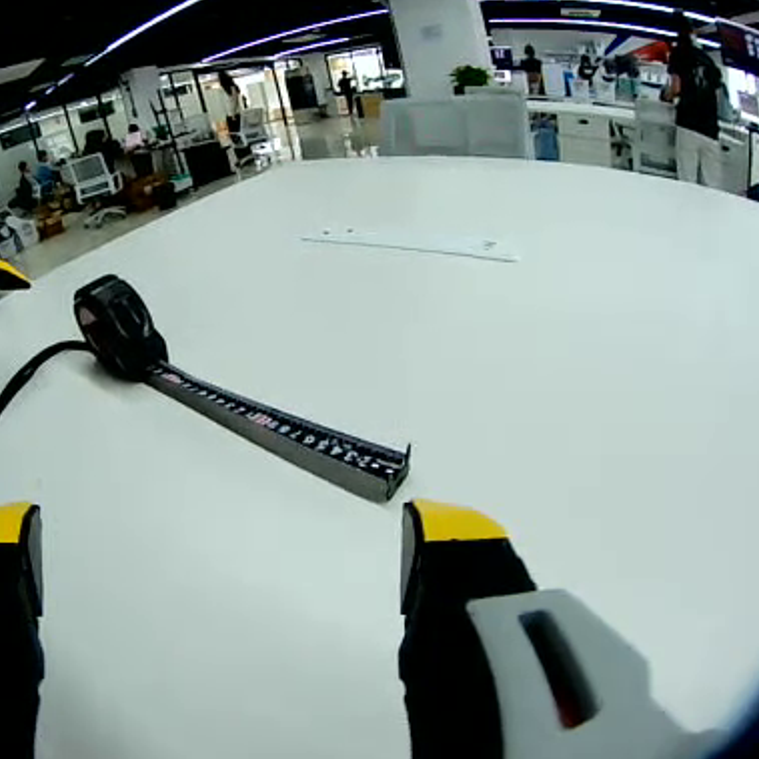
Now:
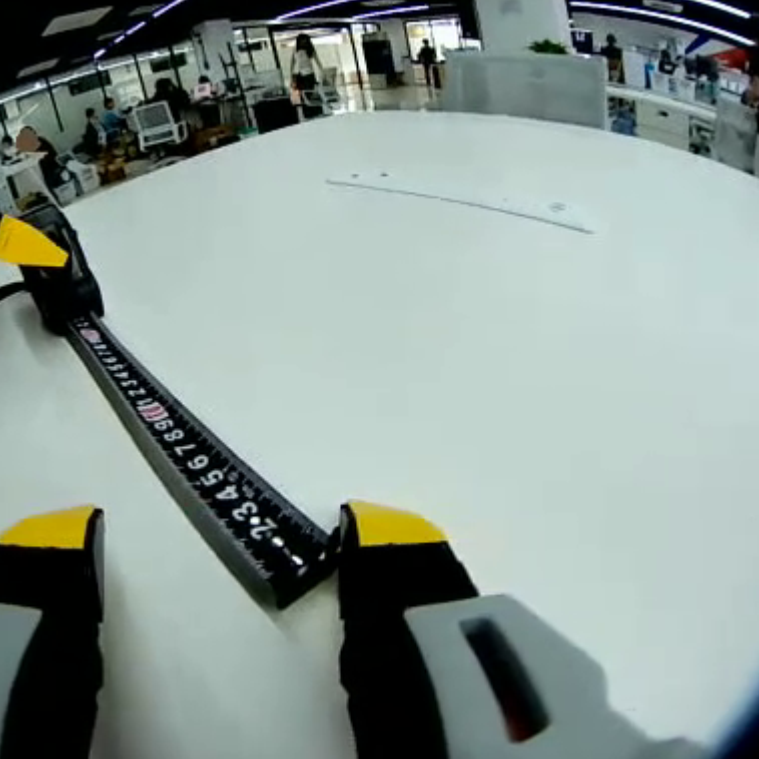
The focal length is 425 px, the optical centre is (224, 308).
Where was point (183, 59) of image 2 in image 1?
[111, 107]
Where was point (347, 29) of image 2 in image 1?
[270, 66]
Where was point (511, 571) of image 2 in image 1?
[501, 460]
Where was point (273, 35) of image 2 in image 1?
[198, 77]
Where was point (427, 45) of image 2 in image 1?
[348, 75]
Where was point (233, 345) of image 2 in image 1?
[289, 371]
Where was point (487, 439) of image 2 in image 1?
[468, 400]
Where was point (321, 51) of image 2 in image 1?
[245, 90]
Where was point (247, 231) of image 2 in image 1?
[256, 286]
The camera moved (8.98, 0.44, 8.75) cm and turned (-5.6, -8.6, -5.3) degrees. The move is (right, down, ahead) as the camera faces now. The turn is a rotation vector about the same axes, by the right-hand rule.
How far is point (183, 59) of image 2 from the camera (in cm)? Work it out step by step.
In image 1: (111, 107)
Lens distortion: too large to triangulate
Depth ~ 519.1 cm
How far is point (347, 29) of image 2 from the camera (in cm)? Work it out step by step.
In image 1: (270, 66)
Lens distortion: too large to triangulate
Depth ~ 486.3 cm
